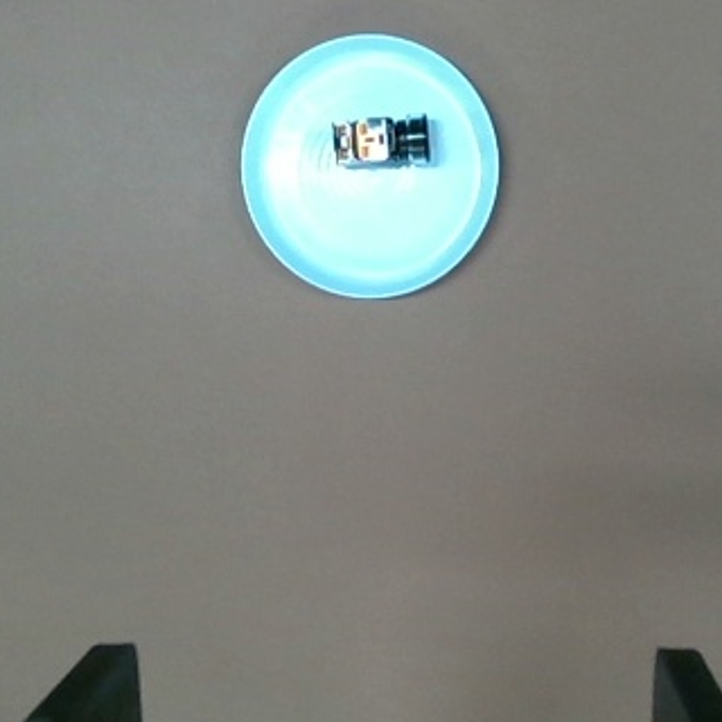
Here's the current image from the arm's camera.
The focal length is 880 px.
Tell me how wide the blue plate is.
186 mm
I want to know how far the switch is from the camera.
611 mm
